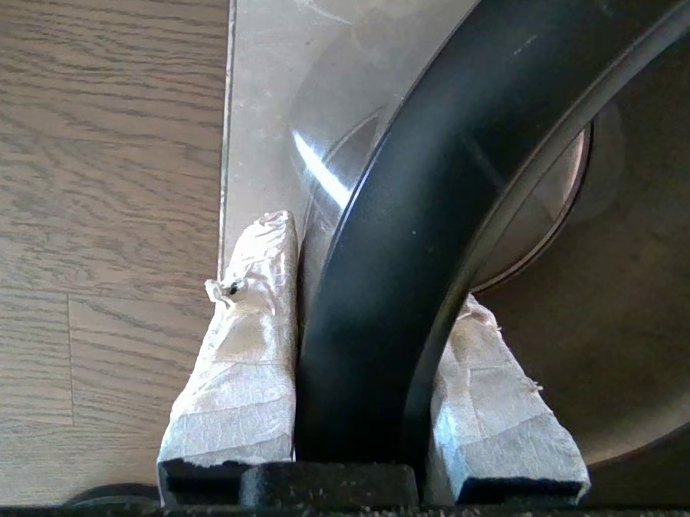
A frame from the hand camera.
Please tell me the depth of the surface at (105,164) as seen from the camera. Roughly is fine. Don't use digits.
Thirty-nine centimetres

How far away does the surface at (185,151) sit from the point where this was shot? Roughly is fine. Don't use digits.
Thirty-nine centimetres

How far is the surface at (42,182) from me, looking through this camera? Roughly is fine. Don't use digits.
Thirty-nine centimetres

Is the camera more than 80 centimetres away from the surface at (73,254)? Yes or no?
No

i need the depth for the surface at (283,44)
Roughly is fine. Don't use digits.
Thirty-eight centimetres

